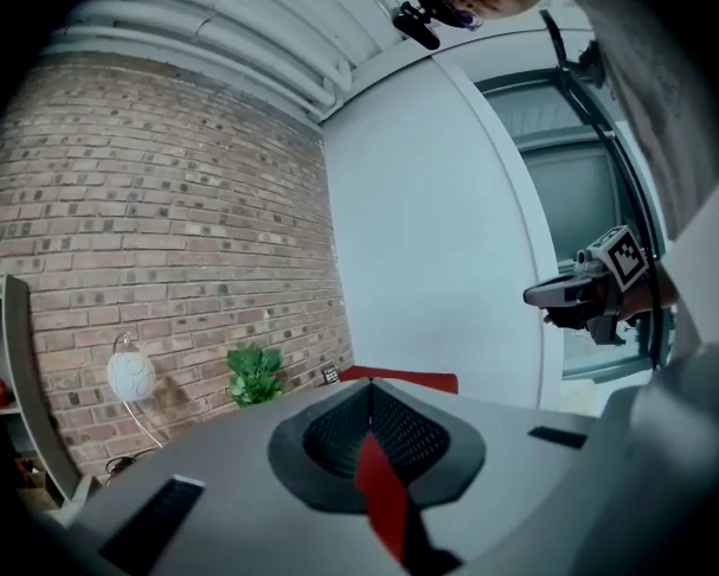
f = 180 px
Q1. What is the Euclidean distance between the point at (x=341, y=224) and the point at (x=220, y=232) (cm)? Return JSON.
A1. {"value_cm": 74.3}

Q2. Does the point at (x=341, y=224) appear closer to the camera than the point at (x=382, y=296) in this picture? Return JSON.
A2. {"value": false}

Q3. I want to know how far the point at (x=384, y=262) is from the camera. I need it in cm. Return JSON.
A3. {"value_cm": 100.6}

Q4. Relative to the point at (x=220, y=232), how far back does the point at (x=413, y=277) sit (cm)? Return JSON.
A4. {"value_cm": 28.1}

Q5. Depth of the point at (x=302, y=293) from the viewer (cm)? Return JSON.
A5. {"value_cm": 93.0}

